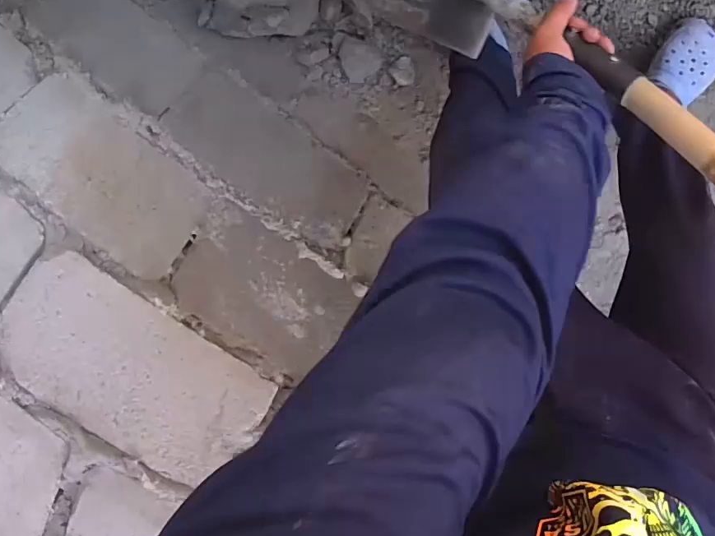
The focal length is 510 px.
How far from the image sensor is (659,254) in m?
0.522

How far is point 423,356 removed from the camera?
212 mm

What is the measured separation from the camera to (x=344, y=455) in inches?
6.80

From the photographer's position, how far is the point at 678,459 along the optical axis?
1.251 ft

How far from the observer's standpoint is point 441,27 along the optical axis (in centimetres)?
61.9

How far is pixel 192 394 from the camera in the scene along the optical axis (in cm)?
64.4

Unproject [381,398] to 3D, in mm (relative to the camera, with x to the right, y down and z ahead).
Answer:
(9, 51, 195)

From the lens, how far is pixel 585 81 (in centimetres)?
39.9

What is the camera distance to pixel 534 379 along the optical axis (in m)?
0.246

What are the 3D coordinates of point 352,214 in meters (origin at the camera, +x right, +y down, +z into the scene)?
(-0.012, -0.098, 0.928)

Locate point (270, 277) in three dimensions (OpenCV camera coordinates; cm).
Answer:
(-13.8, 1.2, 79.2)

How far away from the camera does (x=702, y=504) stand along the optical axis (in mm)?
345
